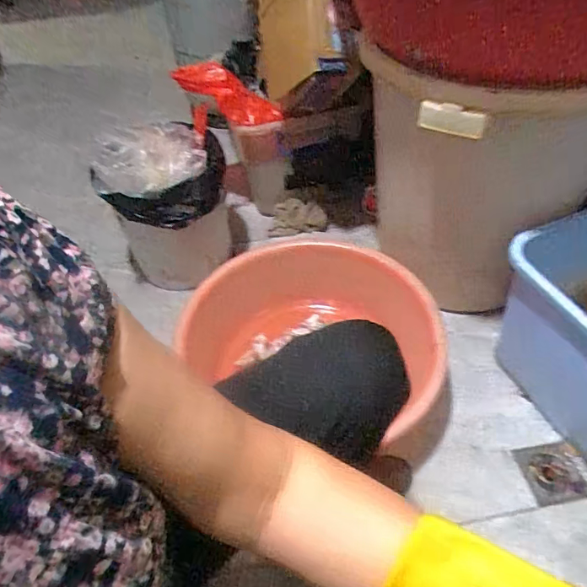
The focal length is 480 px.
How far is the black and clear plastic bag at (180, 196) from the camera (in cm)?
108.8
